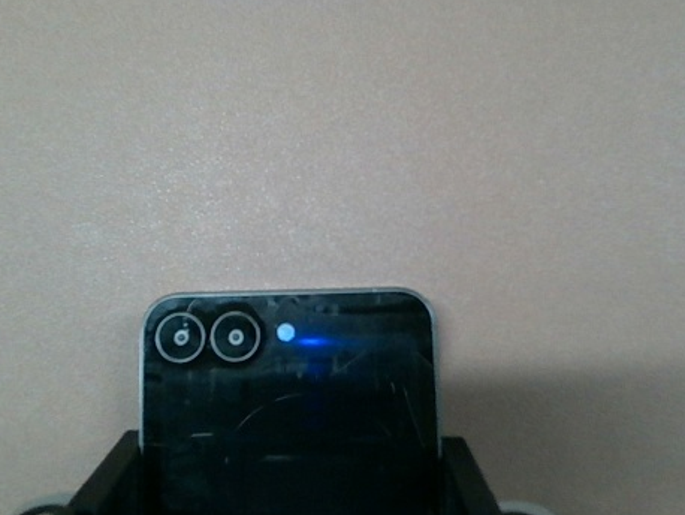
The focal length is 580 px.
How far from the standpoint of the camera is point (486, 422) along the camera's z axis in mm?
154

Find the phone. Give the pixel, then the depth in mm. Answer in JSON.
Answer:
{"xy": [286, 439], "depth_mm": 146}

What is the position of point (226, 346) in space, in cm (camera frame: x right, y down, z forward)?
(-3.0, 2.3, 14.8)

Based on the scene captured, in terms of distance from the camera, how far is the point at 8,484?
0.158 metres

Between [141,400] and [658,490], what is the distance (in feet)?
0.443

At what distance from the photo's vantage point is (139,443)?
14.3cm

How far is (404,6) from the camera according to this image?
16.6cm

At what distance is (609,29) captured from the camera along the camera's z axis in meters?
0.163

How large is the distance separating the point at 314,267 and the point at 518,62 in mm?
82

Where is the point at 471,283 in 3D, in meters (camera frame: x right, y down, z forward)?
(0.035, 0.007, 0.158)

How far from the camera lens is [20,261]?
164mm

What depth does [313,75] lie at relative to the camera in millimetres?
165

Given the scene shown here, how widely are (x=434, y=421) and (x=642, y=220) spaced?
0.079m

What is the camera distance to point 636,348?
15.4 cm

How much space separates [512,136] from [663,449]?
92 millimetres
